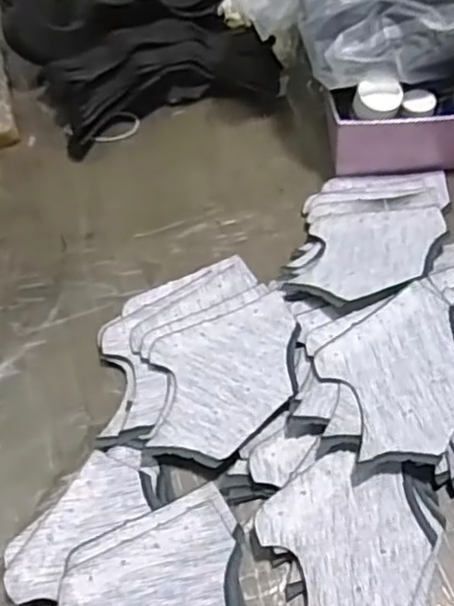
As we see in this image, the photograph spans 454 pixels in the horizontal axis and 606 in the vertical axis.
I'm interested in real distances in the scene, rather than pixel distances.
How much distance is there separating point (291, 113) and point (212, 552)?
0.425 metres

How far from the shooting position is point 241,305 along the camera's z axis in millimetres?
510

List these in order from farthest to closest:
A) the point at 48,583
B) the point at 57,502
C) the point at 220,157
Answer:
1. the point at 220,157
2. the point at 57,502
3. the point at 48,583

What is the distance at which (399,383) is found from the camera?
1.457ft

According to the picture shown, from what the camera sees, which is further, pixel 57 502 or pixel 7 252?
pixel 7 252

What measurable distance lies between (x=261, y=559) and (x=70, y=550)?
0.390ft

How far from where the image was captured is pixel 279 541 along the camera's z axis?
1.294 ft

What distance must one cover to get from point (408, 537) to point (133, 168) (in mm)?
401

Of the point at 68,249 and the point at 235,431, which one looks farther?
the point at 68,249

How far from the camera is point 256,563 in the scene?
401mm

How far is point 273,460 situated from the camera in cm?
43.1

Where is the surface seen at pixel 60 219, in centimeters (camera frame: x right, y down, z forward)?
(-14.1, -6.8, 60.1)

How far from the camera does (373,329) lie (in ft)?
1.554

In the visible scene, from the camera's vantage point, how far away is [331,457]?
0.426 meters

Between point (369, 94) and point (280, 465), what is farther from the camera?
point (369, 94)

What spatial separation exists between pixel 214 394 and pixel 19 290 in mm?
194

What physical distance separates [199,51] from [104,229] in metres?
0.206

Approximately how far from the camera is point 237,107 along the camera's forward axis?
67.3 cm

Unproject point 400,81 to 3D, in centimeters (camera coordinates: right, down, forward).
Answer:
(13.7, -17.1, 55.3)

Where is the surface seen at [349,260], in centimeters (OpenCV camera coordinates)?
(9.4, -3.1, 52.2)

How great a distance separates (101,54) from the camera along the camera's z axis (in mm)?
683

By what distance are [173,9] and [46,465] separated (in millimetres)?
455

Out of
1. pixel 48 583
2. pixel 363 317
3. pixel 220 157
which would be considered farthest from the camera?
pixel 220 157
